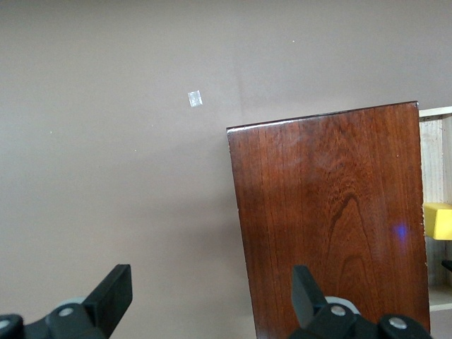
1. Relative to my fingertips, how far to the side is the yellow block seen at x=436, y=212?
33.4 cm right
